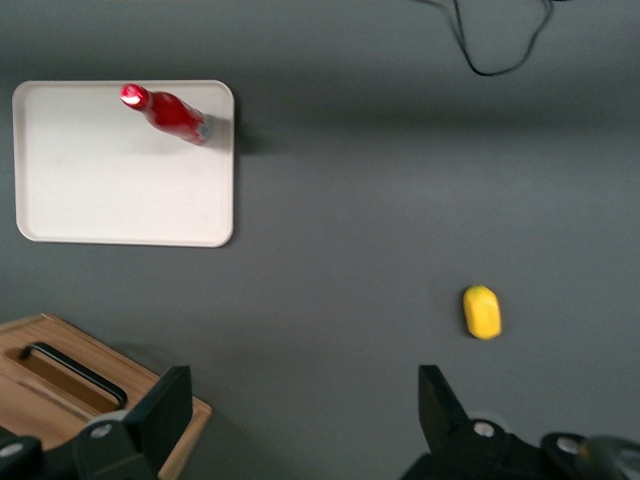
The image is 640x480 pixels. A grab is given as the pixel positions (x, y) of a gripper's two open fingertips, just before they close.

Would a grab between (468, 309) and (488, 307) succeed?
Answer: No

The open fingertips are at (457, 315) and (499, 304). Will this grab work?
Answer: Yes

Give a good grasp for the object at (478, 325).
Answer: [[455, 325], [503, 297]]

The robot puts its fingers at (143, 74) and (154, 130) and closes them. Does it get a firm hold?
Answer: Yes

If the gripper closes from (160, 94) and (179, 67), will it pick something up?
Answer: No

